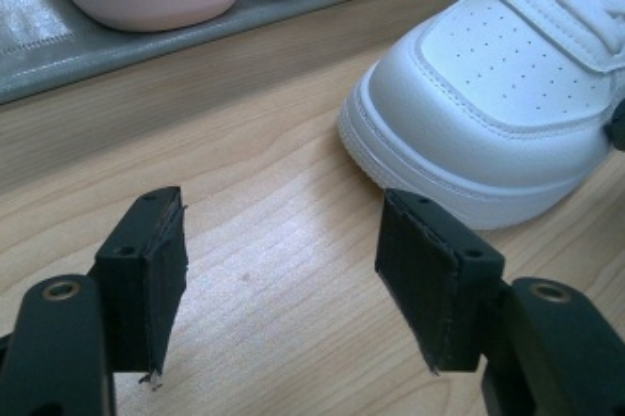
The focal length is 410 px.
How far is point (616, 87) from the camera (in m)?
0.165
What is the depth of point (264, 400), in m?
0.140
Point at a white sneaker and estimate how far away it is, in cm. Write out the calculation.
Position in the image: (477, 113)
Edges: (341, 114), (610, 114)
Span in pixels = 610 - 341 = 269 px
Physical span ≈ 10.7 cm
Depth = focal length * physical span / span in pixels = 410 * 10.7 / 269 = 16.3 cm
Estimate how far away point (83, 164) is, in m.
0.171
